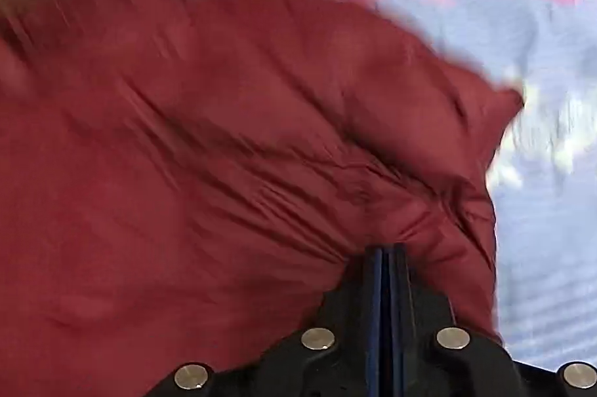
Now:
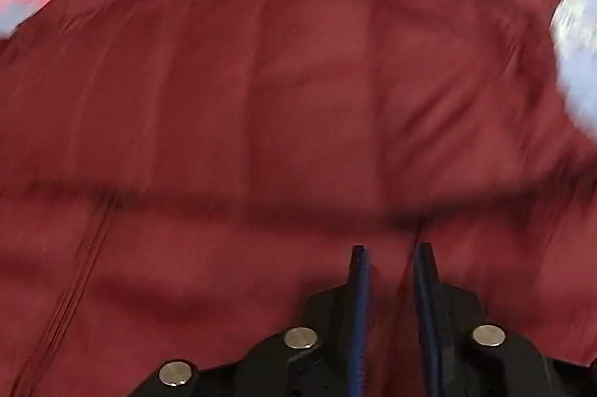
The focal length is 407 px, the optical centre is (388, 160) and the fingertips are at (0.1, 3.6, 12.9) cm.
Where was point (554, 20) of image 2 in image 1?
[499, 145]
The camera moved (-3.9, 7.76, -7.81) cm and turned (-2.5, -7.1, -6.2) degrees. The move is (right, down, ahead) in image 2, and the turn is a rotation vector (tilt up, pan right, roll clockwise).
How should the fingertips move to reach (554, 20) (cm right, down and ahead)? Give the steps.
In image 1: (499, 145)
Lens distortion: too large to triangulate
Depth by eye ≈ 25.0 cm
Right of the camera ≈ 11.3 cm
Down from the camera ≈ -9.6 cm
From the fingertips = (right, down, depth) - fingertips = (11.3, -9.6, 25.0) - (0.1, 3.6, 12.9) = (11.2, -13.2, 12.1) cm
Between the fingers? no
